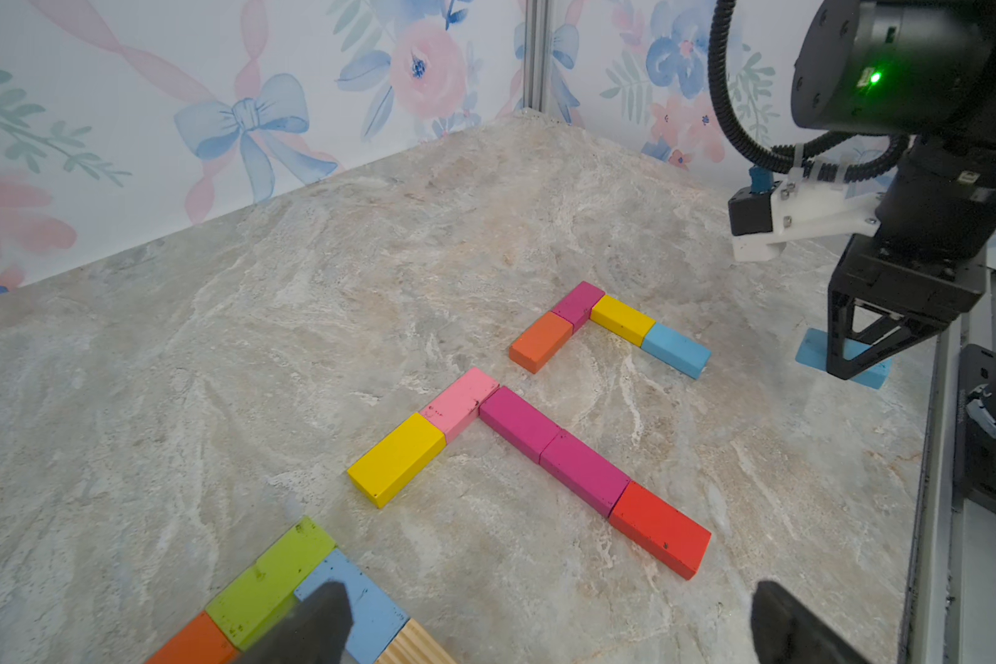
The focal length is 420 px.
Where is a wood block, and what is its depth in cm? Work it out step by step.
Pixel: (655, 525)
Opposite edges: (647, 550), (675, 508)
Size in pixels = √((675 - 647)² + (550 - 508)²) = 50 px
Real size ≈ 3.2 cm
Distance = focal length × real size / size in pixels = 420 × 3.2 / 50 = 26.9 cm
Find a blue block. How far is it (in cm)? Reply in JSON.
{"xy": [379, 619], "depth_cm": 22.7}
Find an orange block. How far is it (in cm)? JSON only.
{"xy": [199, 651], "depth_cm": 21.2}
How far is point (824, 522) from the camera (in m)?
0.302
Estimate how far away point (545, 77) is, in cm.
78.3
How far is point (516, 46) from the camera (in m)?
0.740
